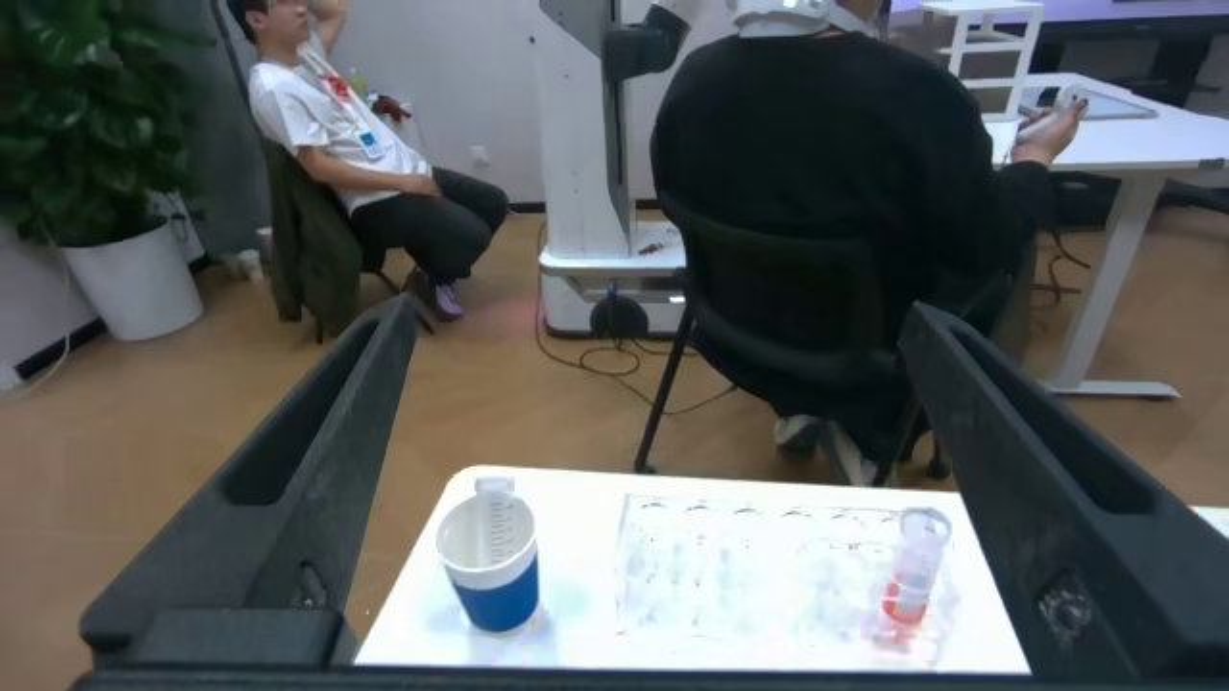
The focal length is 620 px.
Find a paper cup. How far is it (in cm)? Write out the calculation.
Location: (488, 534)
Endpoints: (484, 494), (492, 632)
Size in the image = √((492 − 484)² + (632 − 494)²) = 138 px
Actual size ≈ 10.4 cm
Distance from the camera = focal length × actual size / size in the image = 620 × 10.4 / 138 = 46.7 cm
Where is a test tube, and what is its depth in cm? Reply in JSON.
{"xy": [924, 524], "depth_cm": 40.0}
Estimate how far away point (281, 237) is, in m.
2.137
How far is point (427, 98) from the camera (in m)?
3.192
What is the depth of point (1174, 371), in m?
1.823
